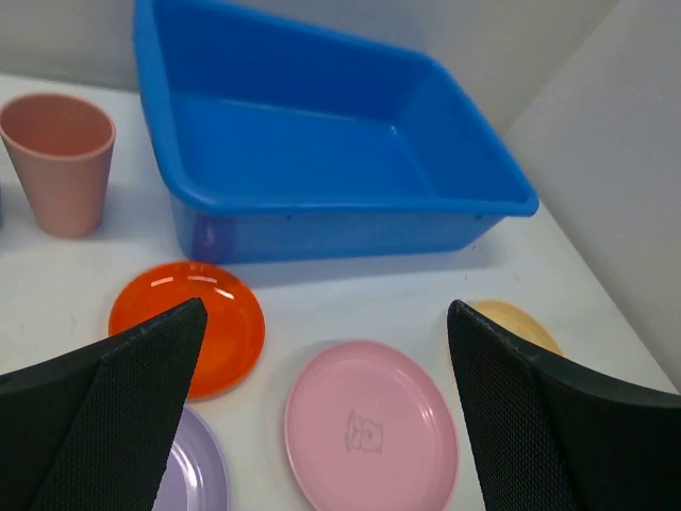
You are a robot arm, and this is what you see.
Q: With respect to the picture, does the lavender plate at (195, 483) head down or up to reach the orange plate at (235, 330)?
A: up
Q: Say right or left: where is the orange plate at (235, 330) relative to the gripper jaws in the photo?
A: left
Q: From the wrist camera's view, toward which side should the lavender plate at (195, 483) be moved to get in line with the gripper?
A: right
